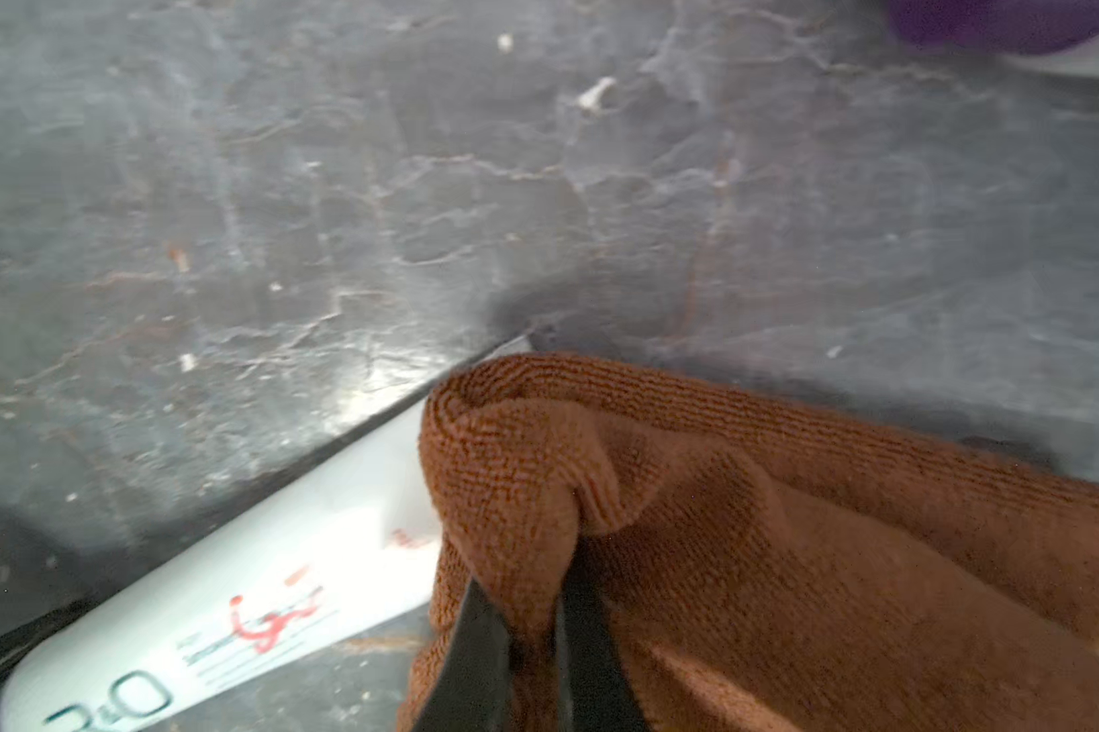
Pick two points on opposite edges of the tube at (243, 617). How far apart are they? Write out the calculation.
Actual span ≈ 3.6 cm
Opposite edges: (197, 544), (276, 668)
Span in pixels = √((276 − 197)² + (668 − 544)²) = 147 px
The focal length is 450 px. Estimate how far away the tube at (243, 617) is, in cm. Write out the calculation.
Distance = focal length × actual span ÷ span in pixels = 450 × 3.6 ÷ 147 = 11.0 cm
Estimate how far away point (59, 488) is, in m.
0.127
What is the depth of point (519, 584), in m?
0.071
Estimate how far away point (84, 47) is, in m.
0.097
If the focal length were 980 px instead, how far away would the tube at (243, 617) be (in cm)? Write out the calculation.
Distance = focal length × actual span ÷ span in pixels = 980 × 3.6 ÷ 147 = 24.0 cm
